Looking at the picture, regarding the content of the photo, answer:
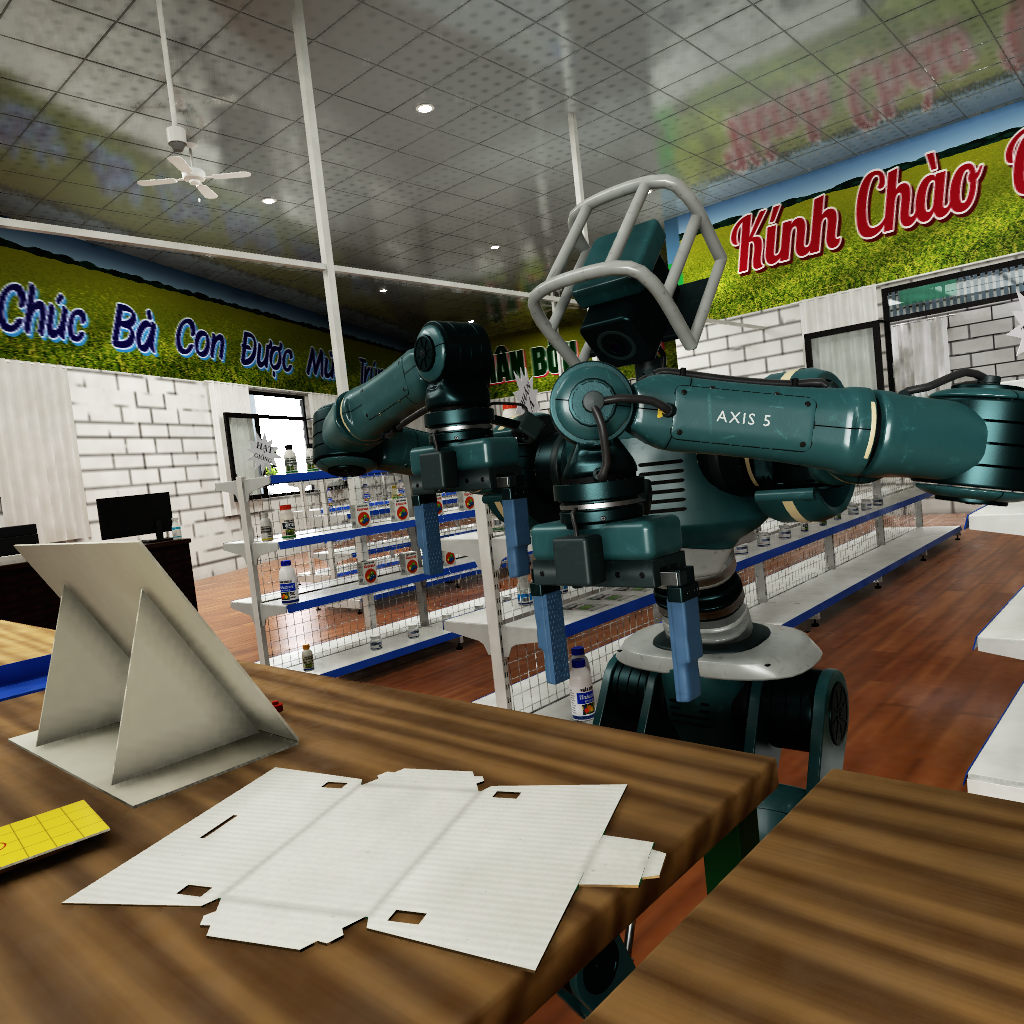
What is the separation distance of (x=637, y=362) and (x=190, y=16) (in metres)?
5.94

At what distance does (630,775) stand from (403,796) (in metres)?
0.21

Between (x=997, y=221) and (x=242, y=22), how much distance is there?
803.4 centimetres

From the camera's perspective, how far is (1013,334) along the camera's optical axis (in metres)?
2.00

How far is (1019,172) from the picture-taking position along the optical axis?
8465 mm

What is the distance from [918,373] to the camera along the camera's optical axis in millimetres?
11472

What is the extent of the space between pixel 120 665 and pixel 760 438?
94.0 centimetres

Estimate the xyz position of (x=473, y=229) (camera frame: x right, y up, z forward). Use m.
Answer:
(-0.542, 3.975, 10.826)

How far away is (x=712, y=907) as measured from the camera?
0.50m

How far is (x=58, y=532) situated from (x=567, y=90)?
23.652ft

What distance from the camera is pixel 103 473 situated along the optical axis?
31.382 ft

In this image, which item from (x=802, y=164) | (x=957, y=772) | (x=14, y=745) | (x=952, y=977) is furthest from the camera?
(x=802, y=164)

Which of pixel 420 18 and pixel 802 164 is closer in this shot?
pixel 420 18

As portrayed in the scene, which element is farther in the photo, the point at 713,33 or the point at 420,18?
the point at 713,33

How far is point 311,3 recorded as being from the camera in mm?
5367

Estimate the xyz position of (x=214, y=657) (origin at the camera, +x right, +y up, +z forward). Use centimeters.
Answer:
(-34.2, -16.7, 88.5)

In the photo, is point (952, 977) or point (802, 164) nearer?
point (952, 977)

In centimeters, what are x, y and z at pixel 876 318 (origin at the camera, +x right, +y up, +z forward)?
(451.6, 239.7, 953.3)

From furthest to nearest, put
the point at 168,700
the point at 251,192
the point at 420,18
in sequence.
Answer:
1. the point at 251,192
2. the point at 420,18
3. the point at 168,700

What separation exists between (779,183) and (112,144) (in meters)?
7.93

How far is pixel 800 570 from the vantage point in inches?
228.52

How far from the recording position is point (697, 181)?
9.85 meters

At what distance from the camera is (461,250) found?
1179.9cm
